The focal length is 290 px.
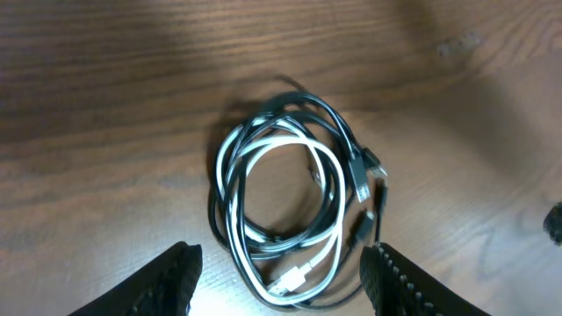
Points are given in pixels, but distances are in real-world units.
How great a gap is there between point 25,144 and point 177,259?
0.134m

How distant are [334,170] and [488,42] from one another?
0.985ft

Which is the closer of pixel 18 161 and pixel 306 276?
pixel 18 161

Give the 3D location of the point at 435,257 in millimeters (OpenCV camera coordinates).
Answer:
(158, 102, 292)

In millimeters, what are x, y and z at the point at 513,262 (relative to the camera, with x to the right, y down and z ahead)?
(288, 131, 353)

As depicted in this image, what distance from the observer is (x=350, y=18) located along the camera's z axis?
25.9 centimetres

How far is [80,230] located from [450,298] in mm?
184

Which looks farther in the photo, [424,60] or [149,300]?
[424,60]

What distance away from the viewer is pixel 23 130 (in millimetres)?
154

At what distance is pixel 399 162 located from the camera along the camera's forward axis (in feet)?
0.909

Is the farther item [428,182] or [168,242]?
[428,182]

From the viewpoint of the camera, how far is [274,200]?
217 millimetres

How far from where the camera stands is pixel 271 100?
219 millimetres

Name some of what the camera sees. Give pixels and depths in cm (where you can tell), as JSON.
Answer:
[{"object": "black plugs", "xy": [364, 171]}, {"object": "white plug", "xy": [288, 283], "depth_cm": 21.5}, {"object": "white cable", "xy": [342, 204]}, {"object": "black cable", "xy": [325, 111]}, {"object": "cables", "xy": [280, 190]}]

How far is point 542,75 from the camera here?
1.350 feet

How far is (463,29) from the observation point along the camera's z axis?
0.333 meters

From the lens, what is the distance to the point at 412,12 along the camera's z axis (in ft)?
0.972

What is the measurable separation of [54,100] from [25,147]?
3.0 cm
